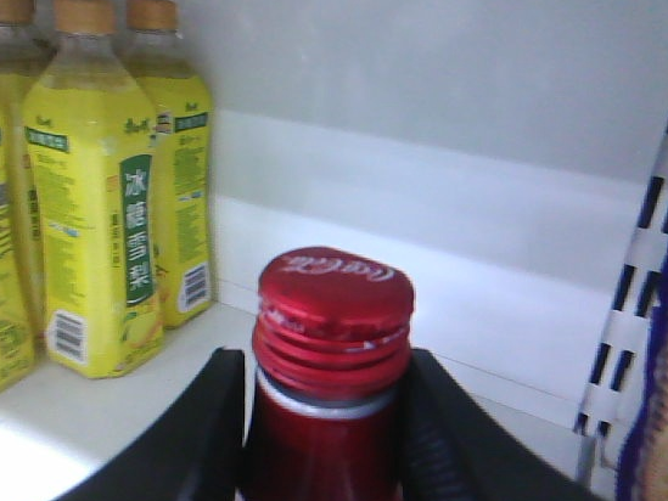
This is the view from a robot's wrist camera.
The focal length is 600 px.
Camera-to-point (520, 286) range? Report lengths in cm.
36.1 cm.
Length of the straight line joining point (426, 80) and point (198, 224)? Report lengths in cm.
18.6 cm.
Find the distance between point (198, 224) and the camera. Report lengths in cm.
42.5 cm.
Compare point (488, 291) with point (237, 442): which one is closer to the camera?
Point (237, 442).
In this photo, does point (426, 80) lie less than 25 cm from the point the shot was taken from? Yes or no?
No.
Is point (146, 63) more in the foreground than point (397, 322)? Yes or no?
No.
